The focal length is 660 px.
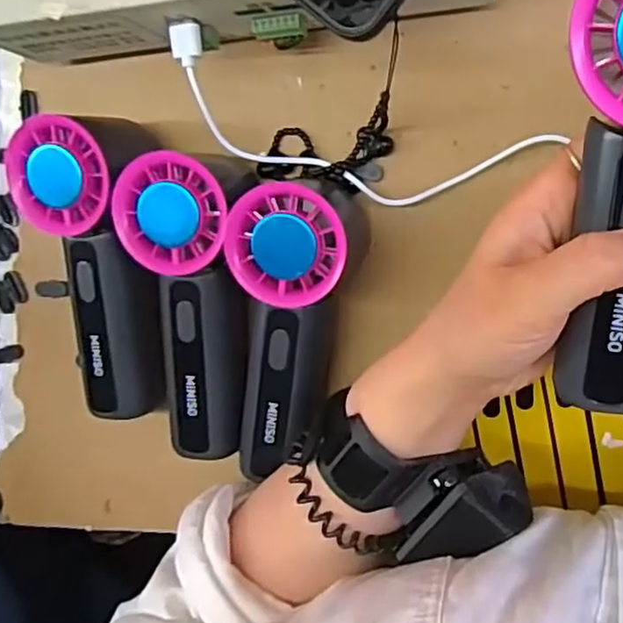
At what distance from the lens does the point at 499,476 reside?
269mm

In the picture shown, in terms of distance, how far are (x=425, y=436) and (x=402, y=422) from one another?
0.52 inches

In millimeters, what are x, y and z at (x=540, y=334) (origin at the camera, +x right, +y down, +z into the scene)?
(80, 8, 216)

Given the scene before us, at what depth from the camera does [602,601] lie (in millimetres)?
234

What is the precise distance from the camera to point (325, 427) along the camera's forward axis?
11.28 inches

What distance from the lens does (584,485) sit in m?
0.323

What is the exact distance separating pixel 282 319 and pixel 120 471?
0.164 meters

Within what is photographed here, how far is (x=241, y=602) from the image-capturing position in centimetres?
30.3

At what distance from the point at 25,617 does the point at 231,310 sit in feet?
0.859

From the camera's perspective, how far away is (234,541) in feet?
1.090

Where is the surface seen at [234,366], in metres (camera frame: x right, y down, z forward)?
(-0.034, 0.027, 0.353)

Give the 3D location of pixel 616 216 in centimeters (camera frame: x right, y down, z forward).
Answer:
(9.6, -3.0, 19.0)

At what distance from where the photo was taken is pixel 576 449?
12.70 inches

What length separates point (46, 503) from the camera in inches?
17.40

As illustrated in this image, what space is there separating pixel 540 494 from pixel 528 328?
15.3 cm

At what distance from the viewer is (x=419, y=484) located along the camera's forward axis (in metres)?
0.285
